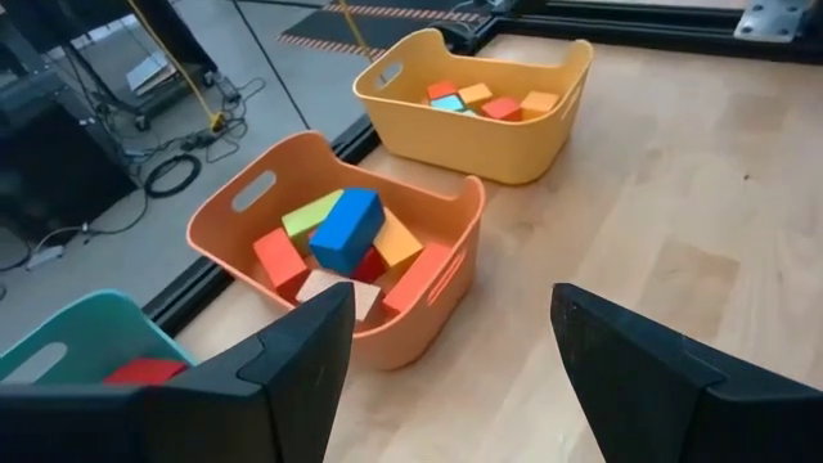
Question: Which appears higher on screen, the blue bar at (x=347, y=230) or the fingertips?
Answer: the blue bar at (x=347, y=230)

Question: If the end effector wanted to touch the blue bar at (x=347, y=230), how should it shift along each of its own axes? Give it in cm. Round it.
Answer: 6 cm left, 4 cm down, 19 cm forward

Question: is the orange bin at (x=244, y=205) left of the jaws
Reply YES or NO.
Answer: YES

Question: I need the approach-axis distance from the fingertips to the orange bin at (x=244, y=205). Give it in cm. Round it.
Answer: 24 cm

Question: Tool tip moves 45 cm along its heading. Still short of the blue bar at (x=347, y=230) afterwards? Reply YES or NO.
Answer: NO

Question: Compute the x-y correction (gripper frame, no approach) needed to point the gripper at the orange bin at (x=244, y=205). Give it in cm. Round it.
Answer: 16 cm left, 4 cm down

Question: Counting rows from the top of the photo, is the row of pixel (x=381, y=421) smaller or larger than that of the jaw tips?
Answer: larger

